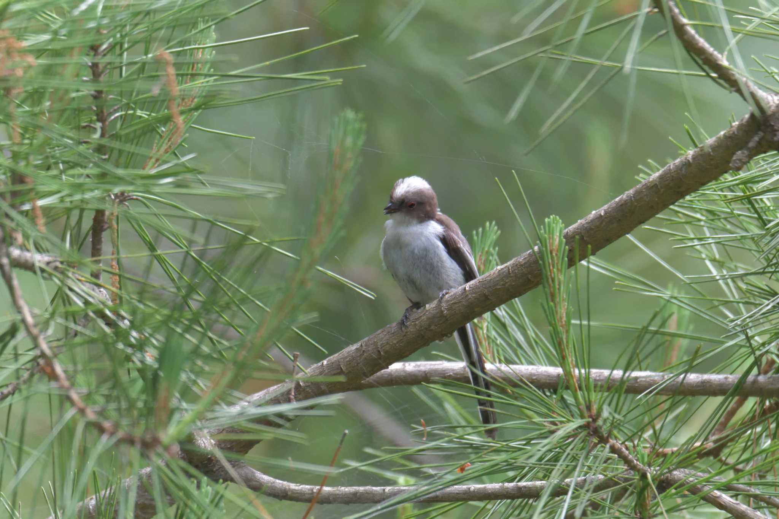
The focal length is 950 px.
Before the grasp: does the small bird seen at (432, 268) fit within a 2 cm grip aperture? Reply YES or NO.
NO.

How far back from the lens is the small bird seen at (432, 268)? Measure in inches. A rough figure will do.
Estimated at 17 in.

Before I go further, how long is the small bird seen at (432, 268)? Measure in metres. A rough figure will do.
close to 0.13 m

